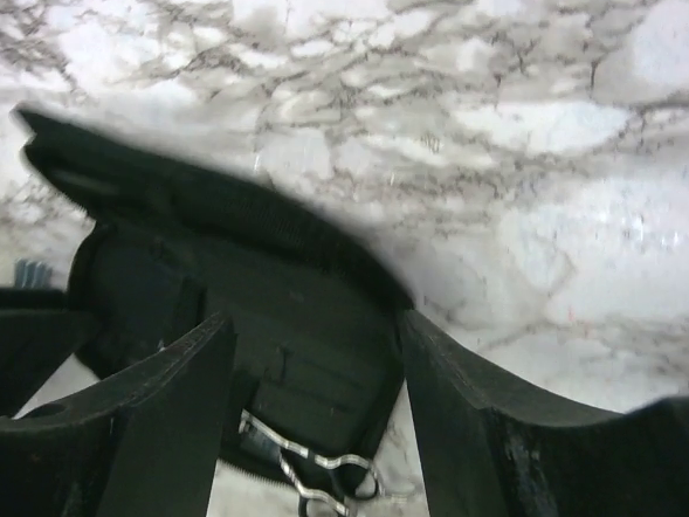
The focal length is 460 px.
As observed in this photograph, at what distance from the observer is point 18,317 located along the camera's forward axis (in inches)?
9.04

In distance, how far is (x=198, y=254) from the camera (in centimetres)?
26.5

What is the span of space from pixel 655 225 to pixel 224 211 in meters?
0.209

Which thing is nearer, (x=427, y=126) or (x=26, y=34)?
(x=427, y=126)

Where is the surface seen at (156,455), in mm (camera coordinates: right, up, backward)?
(-34, -36, -82)

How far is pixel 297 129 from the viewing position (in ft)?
0.826

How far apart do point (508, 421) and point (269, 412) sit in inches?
8.36

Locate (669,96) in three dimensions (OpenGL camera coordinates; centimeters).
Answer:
(14.2, 7.1, -20.1)

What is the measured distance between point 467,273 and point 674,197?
0.308ft

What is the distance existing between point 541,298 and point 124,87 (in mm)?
273

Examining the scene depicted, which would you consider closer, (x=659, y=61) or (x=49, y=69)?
(x=659, y=61)

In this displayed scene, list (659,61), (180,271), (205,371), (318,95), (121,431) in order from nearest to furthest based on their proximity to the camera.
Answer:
(121,431) → (205,371) → (659,61) → (318,95) → (180,271)

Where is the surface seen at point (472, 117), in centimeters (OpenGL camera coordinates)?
(6.2, 6.9, -22.5)

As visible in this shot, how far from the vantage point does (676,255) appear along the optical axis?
0.201 m

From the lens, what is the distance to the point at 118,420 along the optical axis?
69mm

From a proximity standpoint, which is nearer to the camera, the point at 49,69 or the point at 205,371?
the point at 205,371

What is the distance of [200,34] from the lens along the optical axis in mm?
269

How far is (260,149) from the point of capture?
25.9cm

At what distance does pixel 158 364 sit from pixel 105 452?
0.034 meters

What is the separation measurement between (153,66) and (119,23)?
0.130ft

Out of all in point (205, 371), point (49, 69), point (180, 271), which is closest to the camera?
point (205, 371)

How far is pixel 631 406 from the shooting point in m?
0.207

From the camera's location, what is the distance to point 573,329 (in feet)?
0.700
